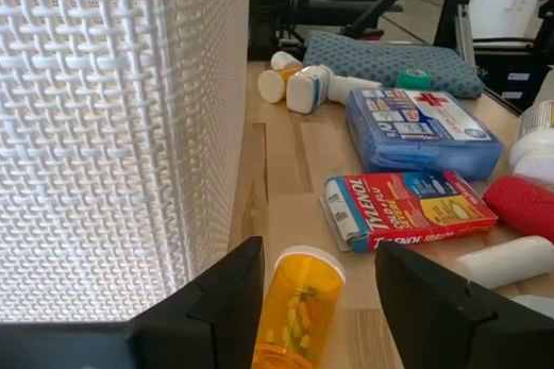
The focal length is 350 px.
If the small white cylinder were picked up and set down at the red-blue box near (408, 210), it would have traveled across the image to the left.
Horizontal move in the image needed to bring the orange vial to the blue red-cross pouch: right.
Toward the orange vial, the blue red-cross pouch must move in the image in this vertical direction: down.
toward the small white cylinder, the camera-relative depth direction for the blue red-cross pouch: closer
In distance from the camera, the orange vial compared with the blue red-cross pouch is closer.
Gripper direction (vertical, image) to get away from the small white cylinder: up.
the red-blue box near (408, 210) is the destination; in depth from the camera, the orange vial goes farther
